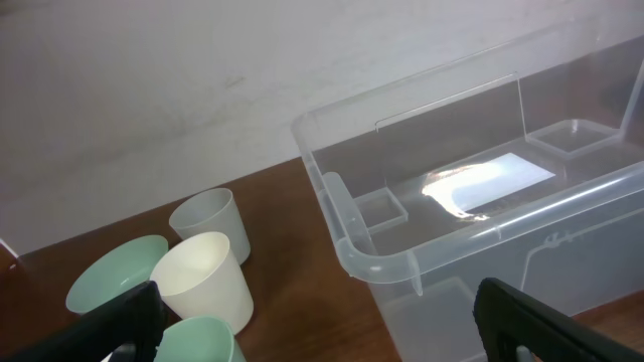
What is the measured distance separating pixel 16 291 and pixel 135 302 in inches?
24.81

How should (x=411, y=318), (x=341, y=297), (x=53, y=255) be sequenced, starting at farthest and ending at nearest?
(x=53, y=255) → (x=341, y=297) → (x=411, y=318)

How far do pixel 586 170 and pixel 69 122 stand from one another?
0.74 meters

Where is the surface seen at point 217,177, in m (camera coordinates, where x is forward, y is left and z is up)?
(0.617, 0.199, 0.008)

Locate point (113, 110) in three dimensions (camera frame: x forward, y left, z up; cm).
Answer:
(53.6, 34.8, 11.9)

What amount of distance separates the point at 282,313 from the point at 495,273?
212 mm

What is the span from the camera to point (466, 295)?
0.18 metres

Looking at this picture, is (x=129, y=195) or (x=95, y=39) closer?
(x=95, y=39)

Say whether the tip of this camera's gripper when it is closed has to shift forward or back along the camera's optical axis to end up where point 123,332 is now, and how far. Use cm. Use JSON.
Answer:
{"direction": "back", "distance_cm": 1.9}

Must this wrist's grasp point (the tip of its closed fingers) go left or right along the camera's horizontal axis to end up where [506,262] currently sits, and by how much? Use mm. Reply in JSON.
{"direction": "right", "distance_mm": 100}

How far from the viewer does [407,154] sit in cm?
42.4

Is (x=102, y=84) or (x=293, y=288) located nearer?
(x=293, y=288)

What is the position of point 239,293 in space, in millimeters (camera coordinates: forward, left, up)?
(306, 78, -104)

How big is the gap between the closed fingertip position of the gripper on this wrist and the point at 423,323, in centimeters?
12.2

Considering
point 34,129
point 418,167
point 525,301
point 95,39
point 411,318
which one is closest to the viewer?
point 525,301

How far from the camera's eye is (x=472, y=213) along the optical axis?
13.95 inches

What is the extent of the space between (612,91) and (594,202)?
352 mm

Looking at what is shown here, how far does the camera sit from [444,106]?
0.41m

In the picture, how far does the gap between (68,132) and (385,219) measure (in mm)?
537

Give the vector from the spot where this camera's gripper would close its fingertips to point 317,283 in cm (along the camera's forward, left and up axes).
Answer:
(24.7, 0.5, -7.3)

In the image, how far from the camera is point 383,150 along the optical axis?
16.34 inches

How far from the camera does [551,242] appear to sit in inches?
6.89

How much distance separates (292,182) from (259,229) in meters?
0.12

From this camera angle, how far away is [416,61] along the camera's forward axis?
0.59m

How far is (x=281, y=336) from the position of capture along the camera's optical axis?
0.980 ft

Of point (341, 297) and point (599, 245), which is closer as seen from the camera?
point (599, 245)

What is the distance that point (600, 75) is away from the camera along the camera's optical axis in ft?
1.31
